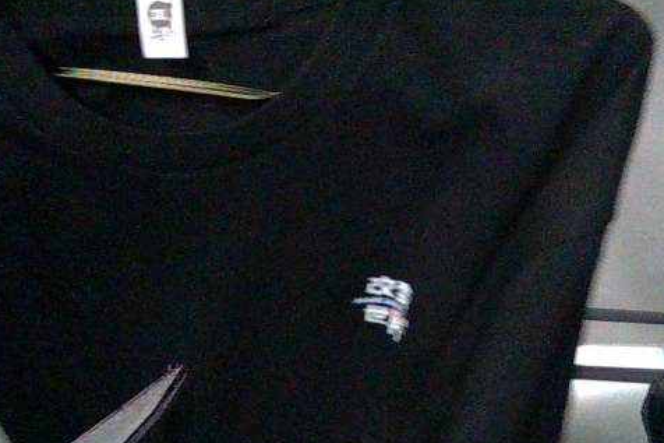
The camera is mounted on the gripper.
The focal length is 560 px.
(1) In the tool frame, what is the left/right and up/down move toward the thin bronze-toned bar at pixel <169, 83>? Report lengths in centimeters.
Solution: left by 8.9 and up by 2.5
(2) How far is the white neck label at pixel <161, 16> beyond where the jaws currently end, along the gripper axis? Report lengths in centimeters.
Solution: 16.1
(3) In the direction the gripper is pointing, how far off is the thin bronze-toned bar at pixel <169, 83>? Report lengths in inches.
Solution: 6.3
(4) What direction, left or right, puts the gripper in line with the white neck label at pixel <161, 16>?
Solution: left
